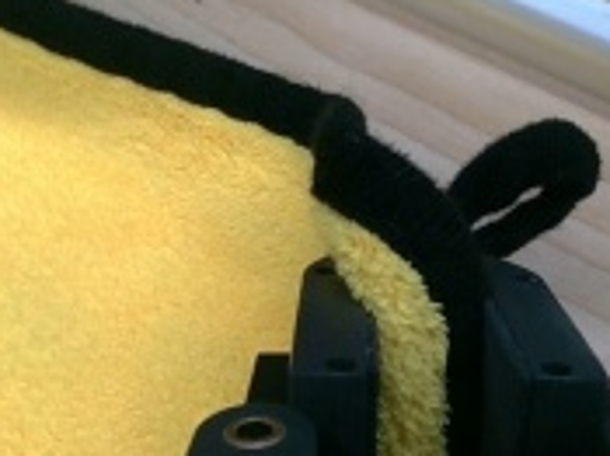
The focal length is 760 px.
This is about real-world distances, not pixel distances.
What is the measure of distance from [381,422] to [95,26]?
94mm

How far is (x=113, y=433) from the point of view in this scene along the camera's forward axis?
0.100 m

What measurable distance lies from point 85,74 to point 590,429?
0.109 metres

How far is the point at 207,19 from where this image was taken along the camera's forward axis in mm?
196

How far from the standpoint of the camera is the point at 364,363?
2.94 inches

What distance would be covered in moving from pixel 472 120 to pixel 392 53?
0.094 ft

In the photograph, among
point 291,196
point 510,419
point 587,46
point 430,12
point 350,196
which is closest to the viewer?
point 510,419

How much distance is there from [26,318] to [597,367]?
83 mm

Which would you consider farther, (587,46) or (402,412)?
(587,46)

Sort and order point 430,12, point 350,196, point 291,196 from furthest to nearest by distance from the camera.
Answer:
point 430,12, point 291,196, point 350,196

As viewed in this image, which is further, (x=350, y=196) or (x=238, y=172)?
(x=238, y=172)

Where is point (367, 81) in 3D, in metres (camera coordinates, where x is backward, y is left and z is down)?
(-0.179, -0.015, -0.034)

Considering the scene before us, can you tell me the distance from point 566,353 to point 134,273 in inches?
2.79

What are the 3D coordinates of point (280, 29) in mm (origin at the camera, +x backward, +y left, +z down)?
(-192, 6, -49)

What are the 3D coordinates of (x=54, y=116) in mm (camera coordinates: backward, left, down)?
(-146, 46, -20)

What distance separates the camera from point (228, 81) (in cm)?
12.8

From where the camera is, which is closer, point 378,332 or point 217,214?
point 378,332

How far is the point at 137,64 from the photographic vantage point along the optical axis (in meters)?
0.137

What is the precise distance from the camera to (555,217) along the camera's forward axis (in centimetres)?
10.8

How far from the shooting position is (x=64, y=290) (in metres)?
0.120

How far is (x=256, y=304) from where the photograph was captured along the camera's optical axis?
112 mm

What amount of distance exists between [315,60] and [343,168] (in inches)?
3.75

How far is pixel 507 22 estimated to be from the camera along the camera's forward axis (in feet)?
0.583
